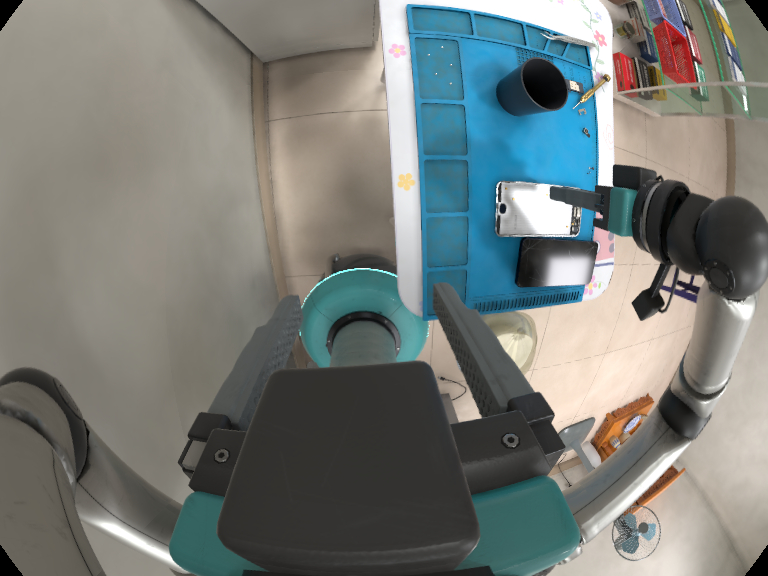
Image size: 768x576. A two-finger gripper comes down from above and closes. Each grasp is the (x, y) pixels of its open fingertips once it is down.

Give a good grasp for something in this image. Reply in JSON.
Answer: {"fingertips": [[513, 58], [549, 120]]}

